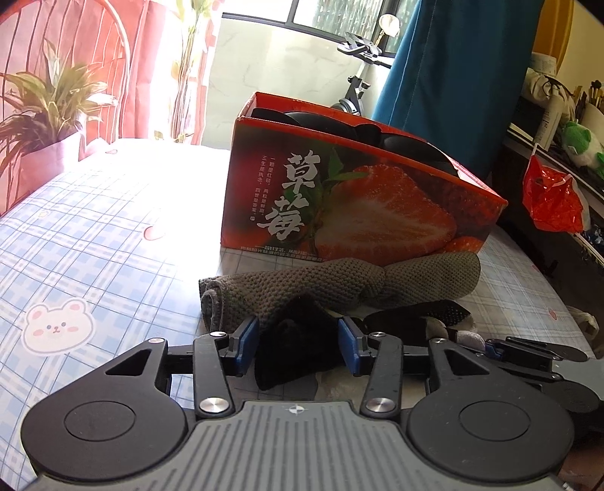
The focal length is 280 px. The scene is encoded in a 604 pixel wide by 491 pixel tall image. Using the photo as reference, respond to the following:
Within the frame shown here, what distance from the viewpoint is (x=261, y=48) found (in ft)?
5.064

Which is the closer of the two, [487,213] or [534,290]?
[487,213]

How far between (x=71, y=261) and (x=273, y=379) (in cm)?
21.3

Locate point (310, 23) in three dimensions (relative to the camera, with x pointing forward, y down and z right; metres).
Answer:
(1.584, -1.737, 0.097)

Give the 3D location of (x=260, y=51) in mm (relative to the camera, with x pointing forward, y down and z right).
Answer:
(1555, -1402, -258)

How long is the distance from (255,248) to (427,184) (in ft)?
0.584

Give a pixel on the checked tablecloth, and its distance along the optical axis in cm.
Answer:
[94, 241], 23.0 cm

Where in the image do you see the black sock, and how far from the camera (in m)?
(299, 348), 0.161 m

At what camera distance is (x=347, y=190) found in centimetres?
24.2

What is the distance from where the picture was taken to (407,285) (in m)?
0.251

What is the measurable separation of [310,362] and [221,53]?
6.586 feet

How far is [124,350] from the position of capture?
0.530 ft

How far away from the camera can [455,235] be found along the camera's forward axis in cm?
28.2

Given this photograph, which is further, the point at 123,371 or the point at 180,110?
the point at 180,110

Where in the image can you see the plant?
(49,109)

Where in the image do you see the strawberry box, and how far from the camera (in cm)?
[351,204], 25.1 cm

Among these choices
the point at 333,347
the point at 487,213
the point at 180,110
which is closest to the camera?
the point at 333,347

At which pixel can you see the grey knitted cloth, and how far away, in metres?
(340, 283), 0.209 metres

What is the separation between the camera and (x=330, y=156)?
8.76 inches

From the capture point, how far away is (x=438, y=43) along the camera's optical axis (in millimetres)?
384

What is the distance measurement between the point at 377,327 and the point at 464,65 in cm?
54.8

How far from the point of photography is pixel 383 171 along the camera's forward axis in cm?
23.3
